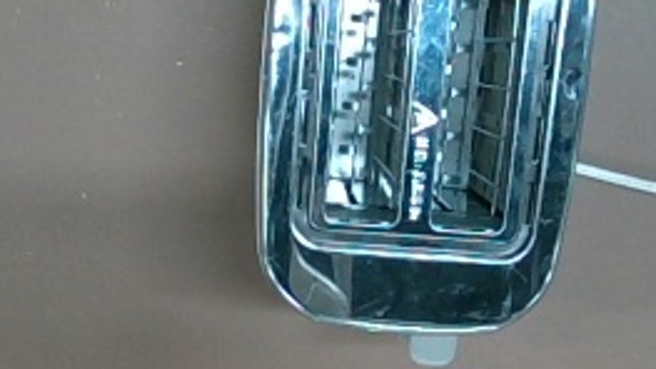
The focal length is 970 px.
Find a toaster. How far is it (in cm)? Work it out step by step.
Location: (435, 108)
Edges: (262, 55), (584, 86)
Size in pixels = √((584 - 262)² + (86 - 55)²) = 323 px
True size ≈ 15.6 cm
Distance from the camera = focal length × true size / size in pixels = 970 × 15.6 / 323 = 46.8 cm
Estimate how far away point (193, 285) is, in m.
0.665
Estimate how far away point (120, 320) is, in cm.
67.0
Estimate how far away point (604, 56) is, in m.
0.633
